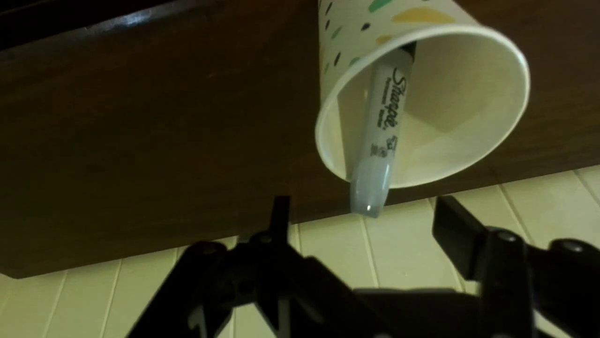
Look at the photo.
Of the point at (397, 108) and the point at (286, 79), which sits deeper in the scene?
Answer: point at (286, 79)
how far away is the grey Sharpie marker at (381, 118) from the camera in this shot
I need it in m. Leave out the unit.
Answer: 0.168
What depth would a depth sensor at the camera report for the point at (582, 101)? I need it in m. Leave out the unit.
Answer: 0.304
What distance is the point at (51, 71) from the camera at? I need it in m. Leave out the unit.
Answer: 0.232
